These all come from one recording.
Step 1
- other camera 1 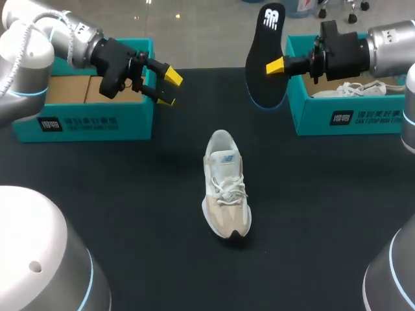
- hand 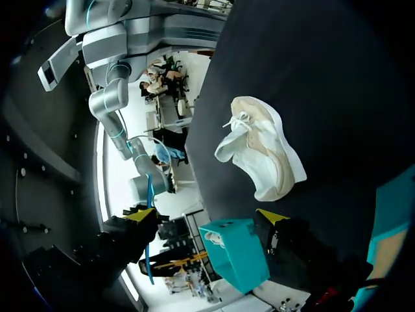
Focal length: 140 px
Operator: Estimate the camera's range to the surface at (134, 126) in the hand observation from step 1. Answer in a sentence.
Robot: In camera coordinates, the surface at (134, 126) in the hand observation from step 1 has a depth of 11.6 feet.
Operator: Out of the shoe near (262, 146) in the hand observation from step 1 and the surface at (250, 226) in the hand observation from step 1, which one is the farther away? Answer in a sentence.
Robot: Ranking the shoe near (262, 146) in the hand observation from step 1 and the surface at (250, 226) in the hand observation from step 1 by depth, the farther comes out as the surface at (250, 226) in the hand observation from step 1.
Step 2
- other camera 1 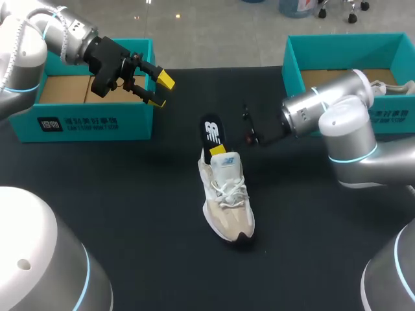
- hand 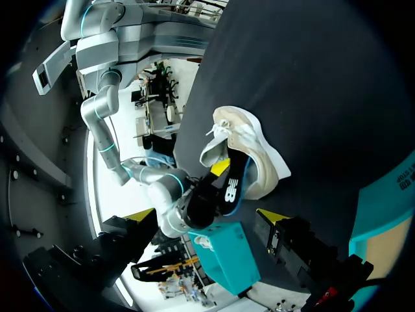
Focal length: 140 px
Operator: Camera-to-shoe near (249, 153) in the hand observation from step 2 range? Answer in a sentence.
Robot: The z-distance from the camera to the shoe near (249, 153) in the hand observation from step 2 is 0.9 feet.
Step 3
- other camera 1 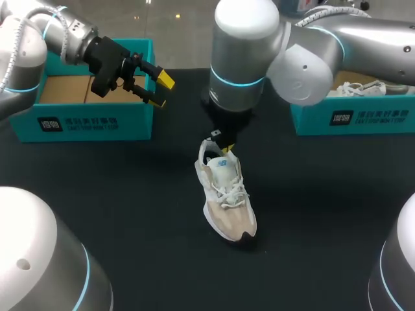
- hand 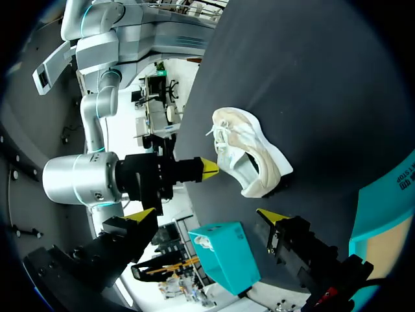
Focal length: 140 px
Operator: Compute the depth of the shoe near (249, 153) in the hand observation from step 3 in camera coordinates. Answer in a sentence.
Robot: The distance between the lens and the shoe near (249, 153) in the hand observation from step 3 is 0.9 feet.
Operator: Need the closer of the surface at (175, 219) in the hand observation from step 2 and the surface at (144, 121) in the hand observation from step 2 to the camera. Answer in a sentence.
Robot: Of the surface at (144, 121) in the hand observation from step 2 and the surface at (175, 219) in the hand observation from step 2, the one nearer the lens is the surface at (175, 219) in the hand observation from step 2.
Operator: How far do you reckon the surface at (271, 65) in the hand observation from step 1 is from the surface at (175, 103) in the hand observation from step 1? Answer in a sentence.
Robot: A straight line from the surface at (271, 65) in the hand observation from step 1 to the surface at (175, 103) in the hand observation from step 1 would be 14.2 feet long.
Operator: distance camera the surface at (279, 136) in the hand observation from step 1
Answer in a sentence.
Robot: The surface at (279, 136) in the hand observation from step 1 has a depth from the camera of 0.9 feet.
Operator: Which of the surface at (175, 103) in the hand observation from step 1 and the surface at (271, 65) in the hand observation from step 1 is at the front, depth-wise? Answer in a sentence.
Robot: Of the two, the surface at (175, 103) in the hand observation from step 1 and the surface at (271, 65) in the hand observation from step 1, the one nearest the camera is the surface at (271, 65) in the hand observation from step 1.
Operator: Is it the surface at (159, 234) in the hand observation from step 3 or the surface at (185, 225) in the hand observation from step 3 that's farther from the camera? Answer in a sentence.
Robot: Checking the surface at (159, 234) in the hand observation from step 3 against the surface at (185, 225) in the hand observation from step 3, the farther from the camera turns out to be the surface at (185, 225) in the hand observation from step 3.
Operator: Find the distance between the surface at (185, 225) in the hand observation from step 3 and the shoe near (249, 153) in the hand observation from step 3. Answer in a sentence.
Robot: The distance from the surface at (185, 225) in the hand observation from step 3 to the shoe near (249, 153) in the hand observation from step 3 is 10.4 feet.
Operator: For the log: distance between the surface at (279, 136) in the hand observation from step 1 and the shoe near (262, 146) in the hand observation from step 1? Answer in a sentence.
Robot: The distance separating the surface at (279, 136) in the hand observation from step 1 and the shoe near (262, 146) in the hand observation from step 1 is roughly 0.2 feet.
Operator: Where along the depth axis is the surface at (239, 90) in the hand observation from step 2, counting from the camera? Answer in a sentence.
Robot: The distance between the lens and the surface at (239, 90) in the hand observation from step 2 is 1.2 feet.
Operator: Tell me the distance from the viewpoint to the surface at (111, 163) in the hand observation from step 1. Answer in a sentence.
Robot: The surface at (111, 163) in the hand observation from step 1 sits 9.8 feet from the camera.
